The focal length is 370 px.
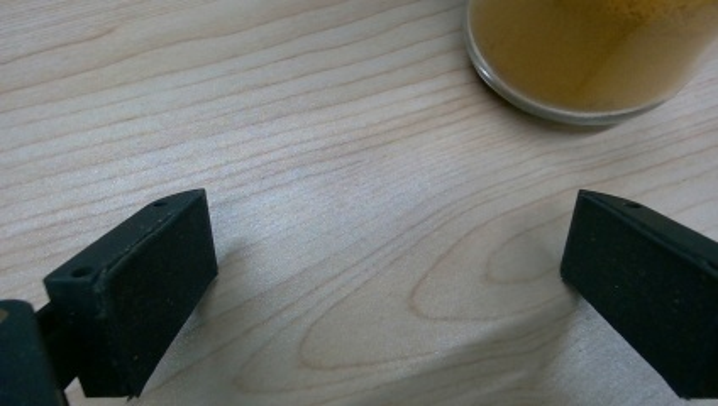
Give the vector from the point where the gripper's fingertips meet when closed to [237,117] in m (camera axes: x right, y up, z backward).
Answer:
(-0.048, 0.035, -0.003)

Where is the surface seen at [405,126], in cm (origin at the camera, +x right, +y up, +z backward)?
(1.5, 2.4, -11.5)

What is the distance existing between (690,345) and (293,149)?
0.322 ft

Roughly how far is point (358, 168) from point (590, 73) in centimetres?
6.4

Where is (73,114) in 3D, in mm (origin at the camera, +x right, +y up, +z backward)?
(-91, 29, -117)

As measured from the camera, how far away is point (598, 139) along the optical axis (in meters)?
0.113

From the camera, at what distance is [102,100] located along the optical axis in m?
0.119

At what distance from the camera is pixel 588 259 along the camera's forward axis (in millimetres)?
78

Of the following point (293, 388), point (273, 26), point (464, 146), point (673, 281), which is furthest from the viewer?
point (273, 26)

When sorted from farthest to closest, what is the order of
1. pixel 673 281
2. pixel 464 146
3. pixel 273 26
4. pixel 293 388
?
pixel 273 26 > pixel 464 146 > pixel 293 388 > pixel 673 281

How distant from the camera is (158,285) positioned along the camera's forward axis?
6.6 centimetres

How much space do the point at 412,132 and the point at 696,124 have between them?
0.297ft

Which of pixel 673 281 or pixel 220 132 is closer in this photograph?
pixel 673 281

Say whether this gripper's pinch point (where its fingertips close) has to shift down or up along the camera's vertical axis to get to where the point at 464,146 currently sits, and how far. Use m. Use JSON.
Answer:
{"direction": "up", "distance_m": 0.025}

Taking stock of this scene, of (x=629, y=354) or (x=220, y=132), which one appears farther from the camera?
(x=220, y=132)

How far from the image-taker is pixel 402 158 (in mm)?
110

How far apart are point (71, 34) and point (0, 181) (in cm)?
5.9

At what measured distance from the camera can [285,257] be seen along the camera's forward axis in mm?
98

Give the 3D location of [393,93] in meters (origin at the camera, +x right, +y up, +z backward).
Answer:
(0.011, 0.036, -0.120)

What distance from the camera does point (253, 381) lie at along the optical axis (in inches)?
3.36

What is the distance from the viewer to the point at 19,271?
0.096 metres

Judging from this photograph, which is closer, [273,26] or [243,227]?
[243,227]

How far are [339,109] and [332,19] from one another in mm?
41

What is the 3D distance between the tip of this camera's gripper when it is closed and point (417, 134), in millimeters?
30

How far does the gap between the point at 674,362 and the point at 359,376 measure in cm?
6.0

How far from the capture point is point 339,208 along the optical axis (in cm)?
10.3

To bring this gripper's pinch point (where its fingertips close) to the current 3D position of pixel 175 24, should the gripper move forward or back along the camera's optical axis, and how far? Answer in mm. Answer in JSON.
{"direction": "forward", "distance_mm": 20}
